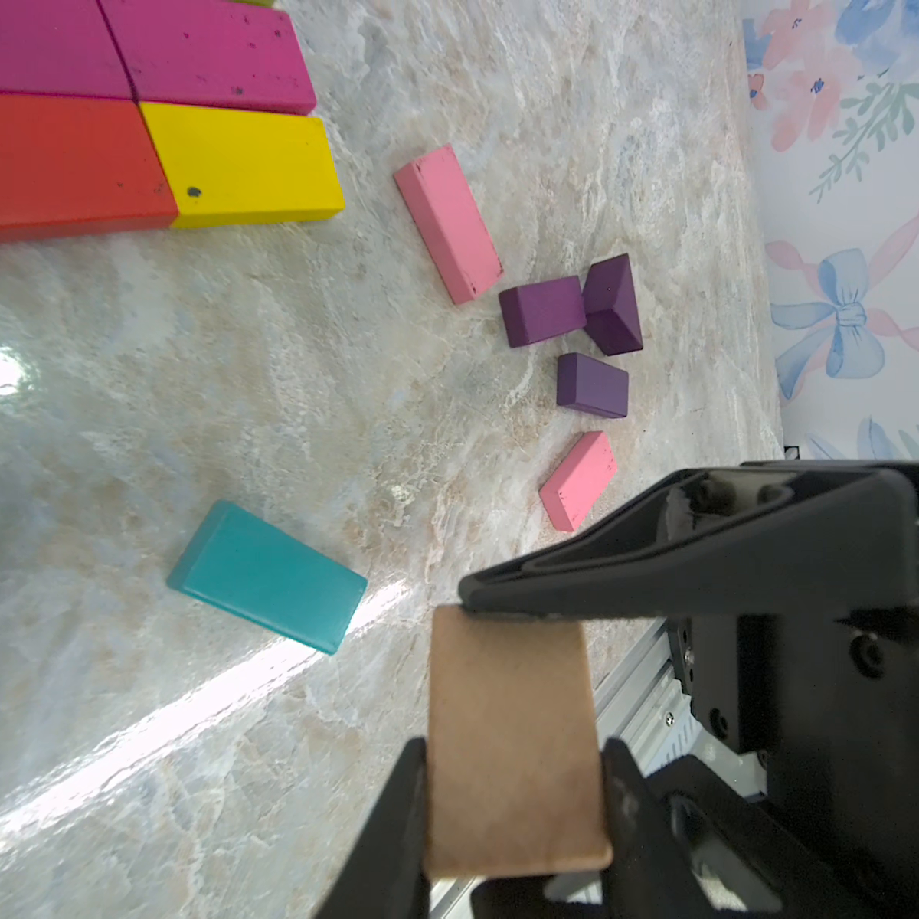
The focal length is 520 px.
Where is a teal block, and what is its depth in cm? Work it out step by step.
Pixel: (245, 569)
Opposite edges: (191, 540), (352, 616)
Span in pixels = sqrt((352 - 191)^2 + (616 - 540)^2) = 178 px
True span: about 6.1 cm
Depth = focal length * true span / span in pixels = 520 * 6.1 / 178 = 17.8 cm
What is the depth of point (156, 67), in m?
0.154
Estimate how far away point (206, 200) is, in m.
0.163
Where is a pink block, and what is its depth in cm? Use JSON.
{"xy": [433, 183], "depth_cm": 23.0}
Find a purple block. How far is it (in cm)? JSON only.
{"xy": [613, 317], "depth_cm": 32.2}
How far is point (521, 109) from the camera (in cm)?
29.3
